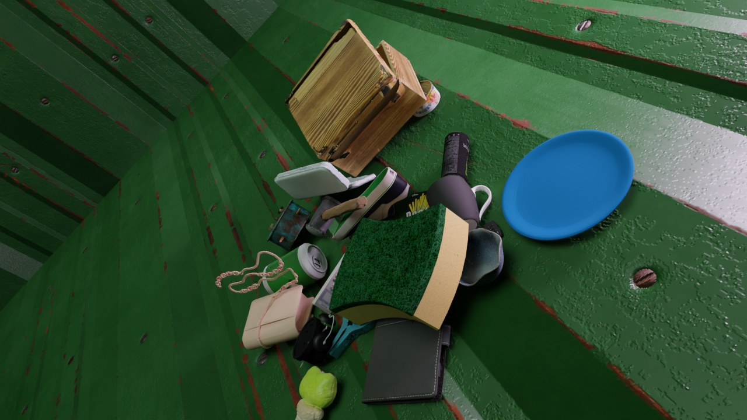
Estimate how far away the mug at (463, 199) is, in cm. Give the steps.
Edges: (429, 186), (483, 214)
True size parallel to the image plane ≈ 11.2 cm
Apparent size = √((483 − 429)² + (214 − 186)²) = 61 px
Focal length ≈ 540 px
Depth = focal length × true size ÷ apparent size = 540 × 11.2 ÷ 61 = 99.1 cm
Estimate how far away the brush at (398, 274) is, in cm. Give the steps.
Edges: (338, 268), (463, 268)
True size parallel to the image plane ≈ 22.2 cm
Apparent size = 463 − 338 = 125 px
Depth = focal length × true size ÷ apparent size = 540 × 22.2 ÷ 125 = 95.9 cm
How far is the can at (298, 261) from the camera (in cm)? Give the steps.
Edges: (265, 289), (325, 255)
True size parallel to the image plane ≈ 15.8 cm
Apparent size = √((325 − 265)² + (289 − 255)²) = 69 px
Depth = focal length × true size ÷ apparent size = 540 × 15.8 ÷ 69 = 123.7 cm
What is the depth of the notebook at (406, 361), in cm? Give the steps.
Edges: (369, 361), (445, 361)
True size parallel to the image plane ≈ 13.4 cm
Apparent size = 445 − 369 = 76 px
Depth = focal length × true size ÷ apparent size = 540 × 13.4 ÷ 76 = 95.2 cm
